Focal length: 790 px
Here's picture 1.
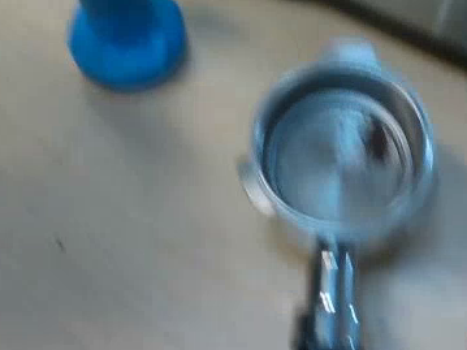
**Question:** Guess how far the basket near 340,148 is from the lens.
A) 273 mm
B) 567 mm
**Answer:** A) 273 mm

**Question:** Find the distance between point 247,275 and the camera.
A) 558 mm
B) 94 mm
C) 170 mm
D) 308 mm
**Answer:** D) 308 mm

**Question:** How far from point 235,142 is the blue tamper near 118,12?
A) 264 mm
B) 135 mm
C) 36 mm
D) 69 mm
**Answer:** D) 69 mm

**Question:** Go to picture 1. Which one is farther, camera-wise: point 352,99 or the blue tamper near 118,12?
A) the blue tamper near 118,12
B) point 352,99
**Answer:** A) the blue tamper near 118,12

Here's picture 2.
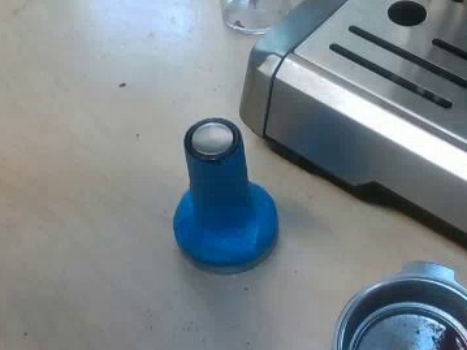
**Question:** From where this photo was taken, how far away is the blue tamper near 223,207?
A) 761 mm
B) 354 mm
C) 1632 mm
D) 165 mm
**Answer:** B) 354 mm

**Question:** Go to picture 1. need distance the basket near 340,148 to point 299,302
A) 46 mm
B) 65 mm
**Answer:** B) 65 mm

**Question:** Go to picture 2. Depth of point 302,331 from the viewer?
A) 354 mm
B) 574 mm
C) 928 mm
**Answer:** A) 354 mm

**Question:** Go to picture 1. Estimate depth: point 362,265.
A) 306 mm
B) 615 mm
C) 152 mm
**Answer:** A) 306 mm

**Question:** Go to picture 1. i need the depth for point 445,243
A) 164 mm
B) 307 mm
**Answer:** B) 307 mm

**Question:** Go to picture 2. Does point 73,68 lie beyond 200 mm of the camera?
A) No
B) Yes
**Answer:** B) Yes

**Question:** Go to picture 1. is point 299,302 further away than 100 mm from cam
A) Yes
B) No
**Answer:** A) Yes

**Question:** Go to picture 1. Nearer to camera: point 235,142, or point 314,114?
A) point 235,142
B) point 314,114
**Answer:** B) point 314,114

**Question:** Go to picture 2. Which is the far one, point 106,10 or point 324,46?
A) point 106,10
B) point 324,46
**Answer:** A) point 106,10

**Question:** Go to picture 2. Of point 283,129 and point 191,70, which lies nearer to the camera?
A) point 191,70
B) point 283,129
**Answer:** B) point 283,129

